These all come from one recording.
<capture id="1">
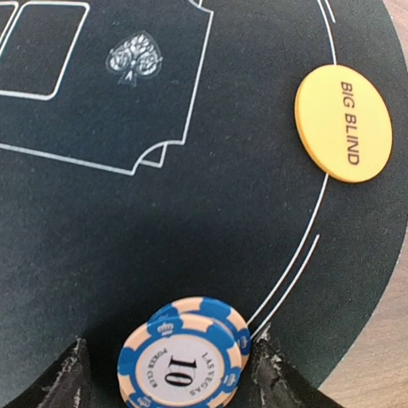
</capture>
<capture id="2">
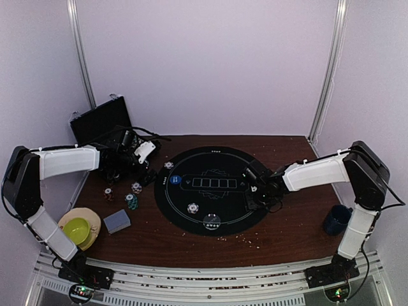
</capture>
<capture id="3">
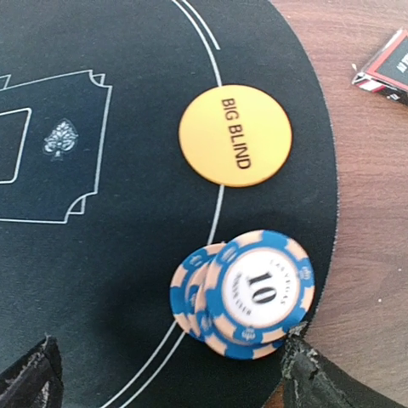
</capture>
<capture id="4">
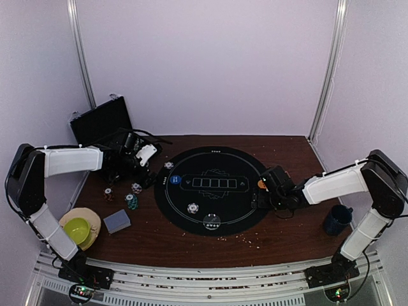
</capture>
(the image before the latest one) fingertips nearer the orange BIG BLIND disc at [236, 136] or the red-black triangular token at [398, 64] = orange BIG BLIND disc
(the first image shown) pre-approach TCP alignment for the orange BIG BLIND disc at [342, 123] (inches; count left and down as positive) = [-3, -3]
